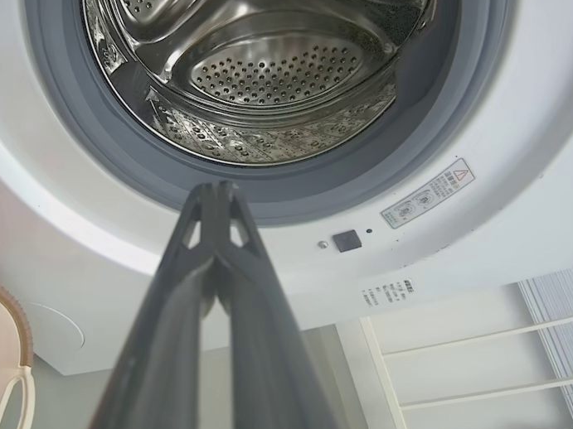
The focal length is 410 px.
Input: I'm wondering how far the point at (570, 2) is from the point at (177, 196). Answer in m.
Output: 0.325 m.
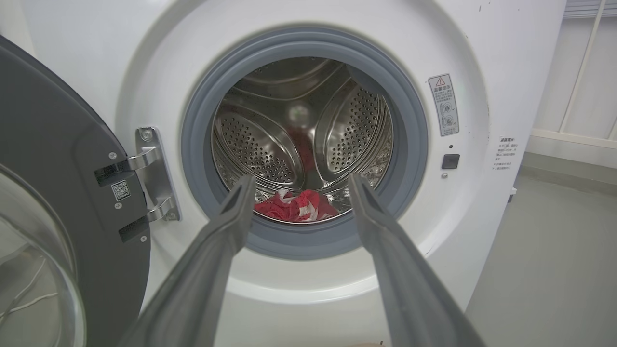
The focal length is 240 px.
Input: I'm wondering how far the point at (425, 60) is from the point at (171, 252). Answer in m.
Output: 0.449 m.
